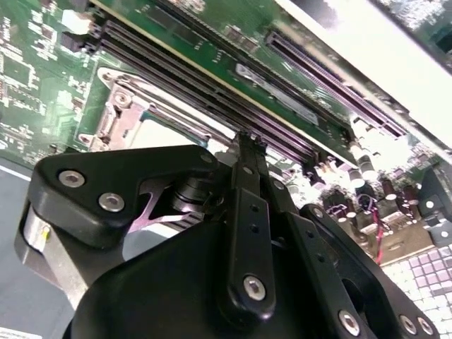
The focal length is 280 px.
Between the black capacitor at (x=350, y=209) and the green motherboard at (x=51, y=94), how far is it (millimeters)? 206 mm
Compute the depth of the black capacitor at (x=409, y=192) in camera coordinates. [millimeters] 181 mm
